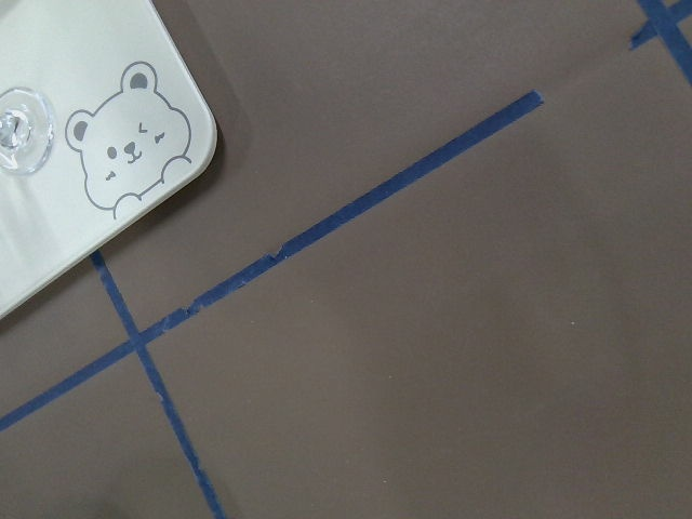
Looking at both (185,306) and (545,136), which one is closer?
(545,136)

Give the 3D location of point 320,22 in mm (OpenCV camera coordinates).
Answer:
(-17, -154, 327)

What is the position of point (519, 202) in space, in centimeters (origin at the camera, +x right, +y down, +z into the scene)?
(10.1, -3.3, 29.5)

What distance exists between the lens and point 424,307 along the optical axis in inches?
12.32

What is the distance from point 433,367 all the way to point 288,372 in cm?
9.9

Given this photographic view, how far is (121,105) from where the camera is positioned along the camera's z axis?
37.2 cm

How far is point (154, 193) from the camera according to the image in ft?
1.198

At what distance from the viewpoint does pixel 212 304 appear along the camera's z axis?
35.7 cm

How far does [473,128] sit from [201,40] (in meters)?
0.200

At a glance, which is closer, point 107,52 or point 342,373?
point 342,373

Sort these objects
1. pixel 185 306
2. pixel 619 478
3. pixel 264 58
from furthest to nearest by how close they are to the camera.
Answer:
pixel 185 306
pixel 264 58
pixel 619 478

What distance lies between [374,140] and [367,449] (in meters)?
0.201

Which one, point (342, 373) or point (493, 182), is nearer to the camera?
point (493, 182)

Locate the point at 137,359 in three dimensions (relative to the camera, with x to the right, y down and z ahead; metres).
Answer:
(-0.158, 0.077, 0.377)

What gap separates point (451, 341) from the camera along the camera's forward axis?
12.16 inches

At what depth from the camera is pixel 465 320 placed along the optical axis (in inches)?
12.04

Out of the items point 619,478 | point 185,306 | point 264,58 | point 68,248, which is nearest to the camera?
point 619,478

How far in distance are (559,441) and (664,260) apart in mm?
119

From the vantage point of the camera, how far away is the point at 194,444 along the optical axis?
1.197 feet

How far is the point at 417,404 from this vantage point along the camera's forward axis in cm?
31.6

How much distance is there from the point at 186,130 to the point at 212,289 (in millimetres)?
114

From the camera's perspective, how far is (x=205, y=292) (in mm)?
358

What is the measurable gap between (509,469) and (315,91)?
0.876 ft
